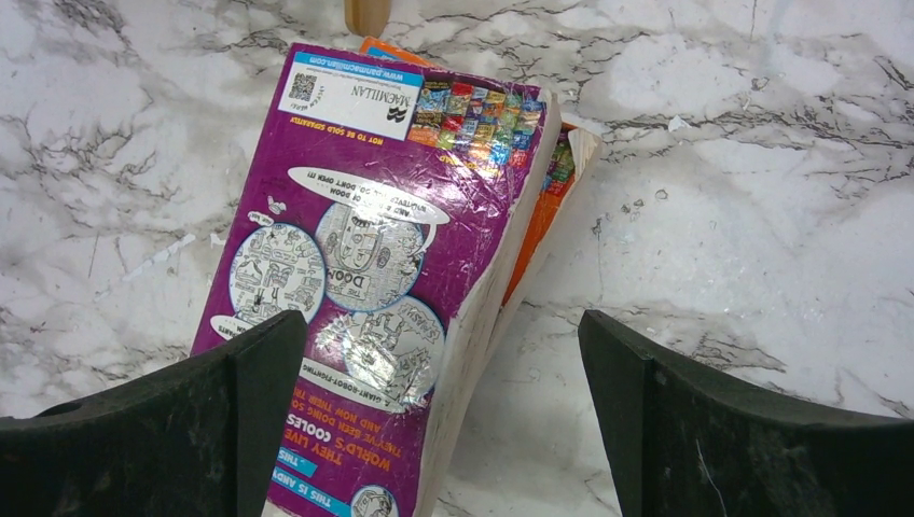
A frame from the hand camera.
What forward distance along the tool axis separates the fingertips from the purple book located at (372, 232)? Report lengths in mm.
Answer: ~52 millimetres
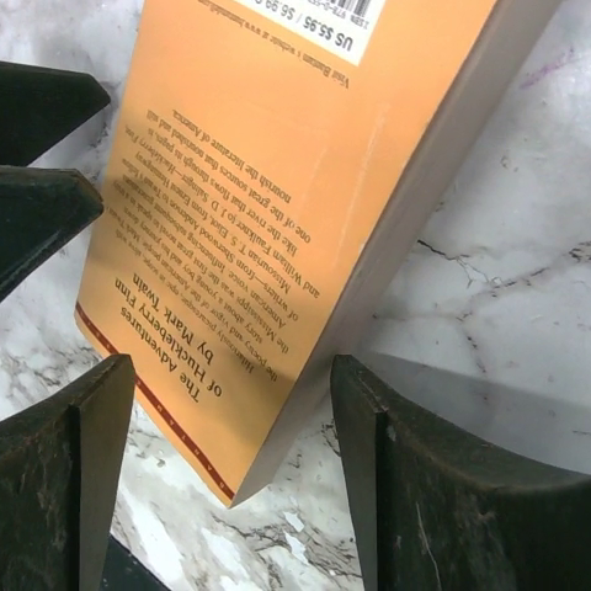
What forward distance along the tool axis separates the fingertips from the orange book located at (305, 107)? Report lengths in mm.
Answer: ~32 millimetres
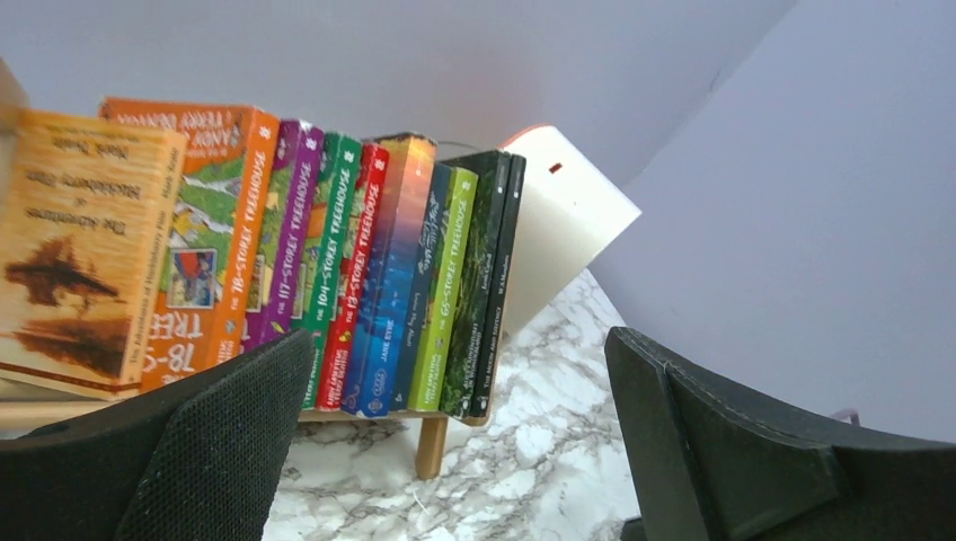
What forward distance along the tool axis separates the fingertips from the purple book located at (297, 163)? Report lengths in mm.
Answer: ~187 millimetres
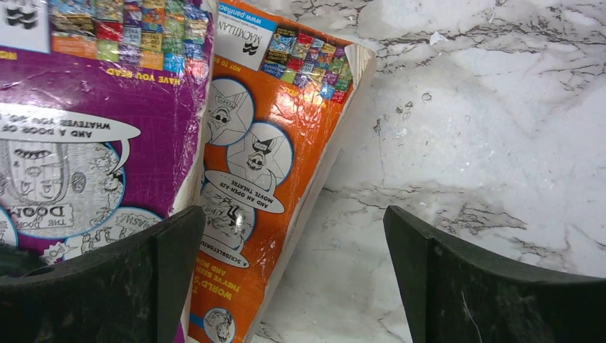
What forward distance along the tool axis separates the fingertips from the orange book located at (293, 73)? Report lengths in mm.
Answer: ~67 millimetres
